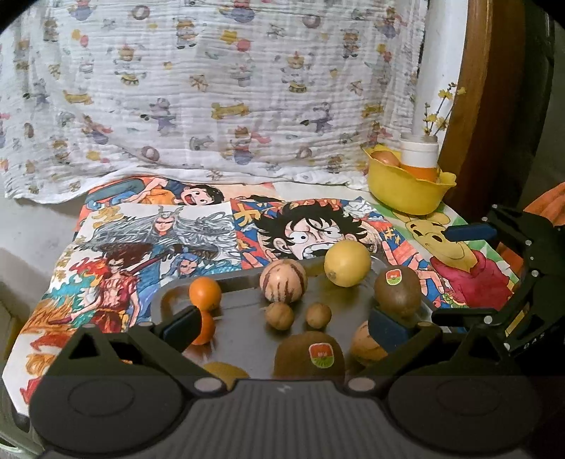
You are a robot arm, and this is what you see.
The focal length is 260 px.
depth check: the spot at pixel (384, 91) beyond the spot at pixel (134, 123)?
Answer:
Yes
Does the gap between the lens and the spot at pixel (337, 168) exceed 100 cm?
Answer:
No
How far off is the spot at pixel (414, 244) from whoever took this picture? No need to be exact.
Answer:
39 cm
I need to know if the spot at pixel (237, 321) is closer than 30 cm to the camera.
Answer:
Yes
